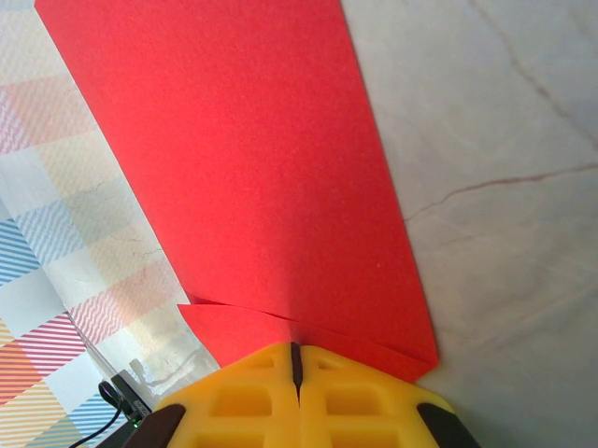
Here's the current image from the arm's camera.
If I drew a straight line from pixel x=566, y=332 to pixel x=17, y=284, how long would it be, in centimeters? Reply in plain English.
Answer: Measured point to point, pixel x=566, y=332 and pixel x=17, y=284 are 69.2 cm apart.
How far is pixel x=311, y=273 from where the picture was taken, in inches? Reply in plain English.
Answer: Pixel x=311, y=273 appears at a camera distance of 3.0 in.
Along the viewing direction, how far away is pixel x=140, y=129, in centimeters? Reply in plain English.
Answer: In camera coordinates, pixel x=140, y=129 has a depth of 10.0 cm.
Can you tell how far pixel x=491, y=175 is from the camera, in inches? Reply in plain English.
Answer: From where the picture was taken, pixel x=491, y=175 is about 1.7 in away.
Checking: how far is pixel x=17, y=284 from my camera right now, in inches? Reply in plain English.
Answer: In camera coordinates, pixel x=17, y=284 has a depth of 21.9 in.
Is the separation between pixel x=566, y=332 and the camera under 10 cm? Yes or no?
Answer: yes
